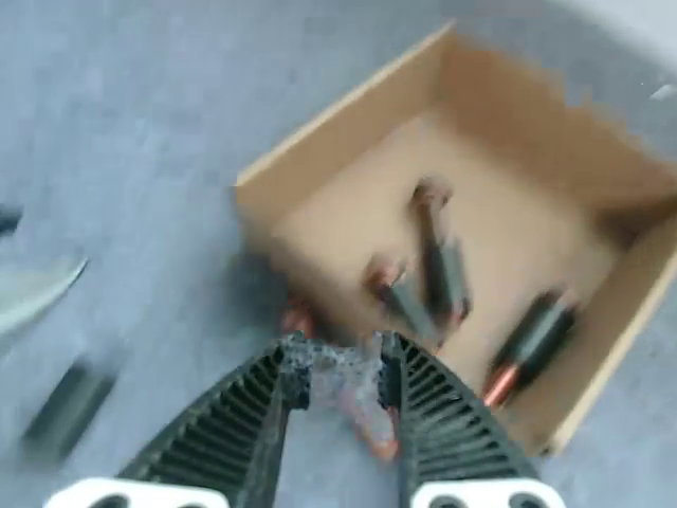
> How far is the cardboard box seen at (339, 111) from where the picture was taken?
8.5 inches
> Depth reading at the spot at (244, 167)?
9.9 inches
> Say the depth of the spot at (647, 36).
13.2 inches
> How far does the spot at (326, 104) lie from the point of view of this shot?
11.0 inches
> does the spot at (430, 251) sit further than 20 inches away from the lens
No
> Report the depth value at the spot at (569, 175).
10.3 inches
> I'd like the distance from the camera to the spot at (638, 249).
9.0 inches
